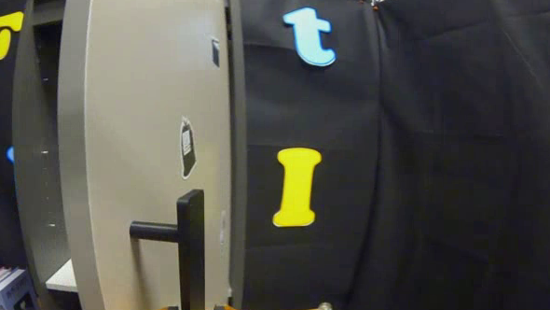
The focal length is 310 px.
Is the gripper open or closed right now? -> Can't tell from this view
Let me check the distance from the point at [405, 268] to the spot at [39, 186]. Report lengths in centimeters. A rough figure will do. -> 108cm
Work out whether the spot at [39, 186] or the point at [405, 268] is the more distant one. -> the point at [405, 268]
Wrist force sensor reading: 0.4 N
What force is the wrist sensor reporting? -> The wrist sensor is reporting 0.4 N.
Identify the one closer to the camera: the point at [240, 202] or the point at [351, 63]. -> the point at [240, 202]
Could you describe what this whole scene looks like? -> A pale door or panel with a black handle stands in front of dark shelving and black fabric. Colourful letter shapes, including a blue t and a yellow I, are on the black background. Part of a box is visible at the lower left.
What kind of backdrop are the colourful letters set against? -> Black, fabric-like backdrop
